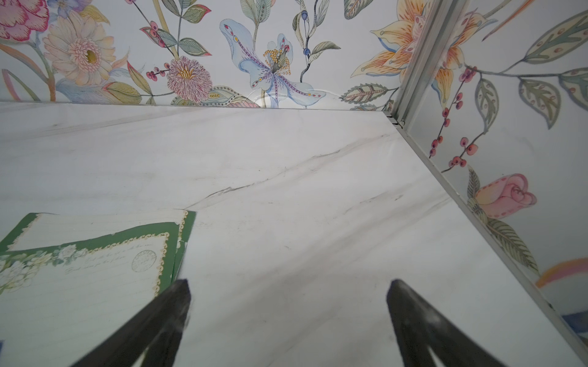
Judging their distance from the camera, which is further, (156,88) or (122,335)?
(156,88)

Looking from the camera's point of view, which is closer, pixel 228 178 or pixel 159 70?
pixel 228 178

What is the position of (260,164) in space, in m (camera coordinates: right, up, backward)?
(-0.040, 0.016, -0.303)

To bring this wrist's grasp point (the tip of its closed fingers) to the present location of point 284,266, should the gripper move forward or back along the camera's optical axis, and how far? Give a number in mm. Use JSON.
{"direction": "forward", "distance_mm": 102}

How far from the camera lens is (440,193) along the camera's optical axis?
0.279 metres

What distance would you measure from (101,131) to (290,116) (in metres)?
0.326

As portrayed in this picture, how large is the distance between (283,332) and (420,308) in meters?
0.121

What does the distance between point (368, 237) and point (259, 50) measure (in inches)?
14.79

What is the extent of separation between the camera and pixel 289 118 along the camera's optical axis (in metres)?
0.406

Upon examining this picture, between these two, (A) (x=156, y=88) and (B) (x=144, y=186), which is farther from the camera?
(A) (x=156, y=88)

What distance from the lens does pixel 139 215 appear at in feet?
0.745

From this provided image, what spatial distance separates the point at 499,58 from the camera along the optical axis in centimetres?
29.8

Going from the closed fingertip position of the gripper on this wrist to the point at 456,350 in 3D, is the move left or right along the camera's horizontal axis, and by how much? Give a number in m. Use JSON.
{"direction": "right", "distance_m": 0.049}

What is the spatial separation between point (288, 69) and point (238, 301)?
407 millimetres

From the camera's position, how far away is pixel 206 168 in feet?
0.954

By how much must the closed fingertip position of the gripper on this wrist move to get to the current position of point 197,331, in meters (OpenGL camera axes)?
(-0.069, -0.060, -0.062)

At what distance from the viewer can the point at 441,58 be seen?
1.285 ft

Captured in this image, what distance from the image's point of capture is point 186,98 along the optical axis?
450 millimetres

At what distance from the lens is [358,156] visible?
1.082 ft

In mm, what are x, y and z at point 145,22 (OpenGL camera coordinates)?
(-255, 258, -368)

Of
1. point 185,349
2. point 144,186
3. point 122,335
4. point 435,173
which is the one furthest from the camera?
point 435,173

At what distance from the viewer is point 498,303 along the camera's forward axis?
18.3cm

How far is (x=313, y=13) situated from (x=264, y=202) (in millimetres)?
342

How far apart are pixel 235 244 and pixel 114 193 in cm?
16.7

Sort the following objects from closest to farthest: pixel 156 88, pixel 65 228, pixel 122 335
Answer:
pixel 122 335, pixel 65 228, pixel 156 88

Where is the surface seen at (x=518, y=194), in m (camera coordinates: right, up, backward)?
(0.304, -0.022, -0.270)

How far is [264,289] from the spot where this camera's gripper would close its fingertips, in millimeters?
99
